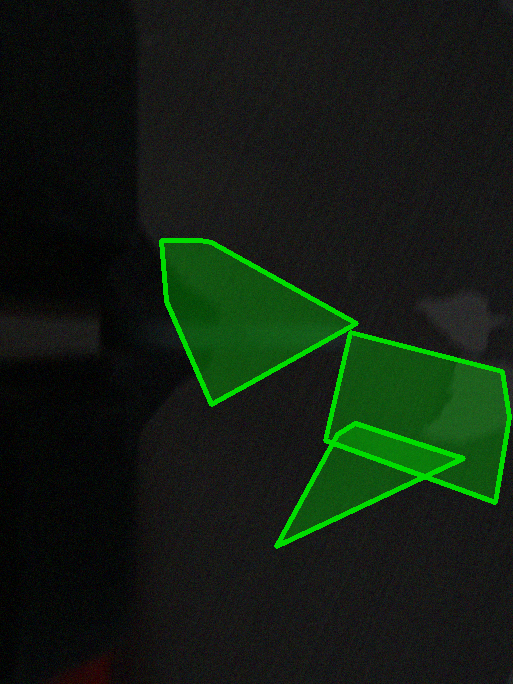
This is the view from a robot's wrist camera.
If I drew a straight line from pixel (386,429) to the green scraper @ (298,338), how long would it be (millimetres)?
Roughly 308 mm
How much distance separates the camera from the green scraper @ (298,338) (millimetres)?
Roughly 137 mm
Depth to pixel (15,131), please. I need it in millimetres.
Roughly 29 mm
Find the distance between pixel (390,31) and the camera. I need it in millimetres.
Roughly 424 mm
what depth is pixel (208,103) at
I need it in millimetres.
Roughly 399 mm
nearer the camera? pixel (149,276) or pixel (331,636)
Pixel (149,276)
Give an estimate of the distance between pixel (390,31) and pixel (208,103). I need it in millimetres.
Roughly 206 mm
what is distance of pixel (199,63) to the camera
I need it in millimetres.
Roughly 399 mm
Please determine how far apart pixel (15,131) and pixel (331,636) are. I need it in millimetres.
Roughly 480 mm
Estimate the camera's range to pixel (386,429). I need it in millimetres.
Roughly 409 mm
